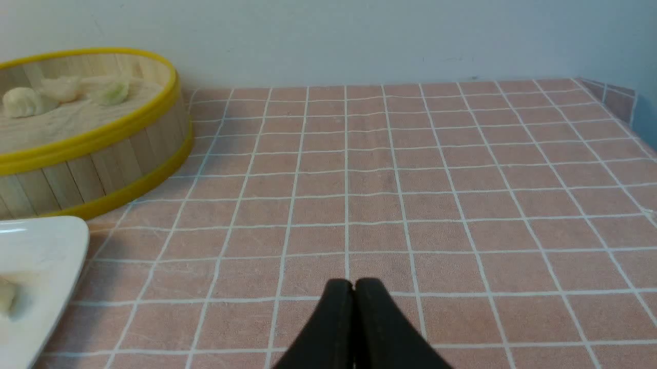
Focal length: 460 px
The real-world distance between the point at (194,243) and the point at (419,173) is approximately 8 inches.
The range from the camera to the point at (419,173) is 18 inches.
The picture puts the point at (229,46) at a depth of 23 inches.
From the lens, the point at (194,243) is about 15 inches away.
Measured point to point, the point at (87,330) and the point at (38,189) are 5 inches apart.
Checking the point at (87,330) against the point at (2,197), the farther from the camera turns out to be the point at (2,197).
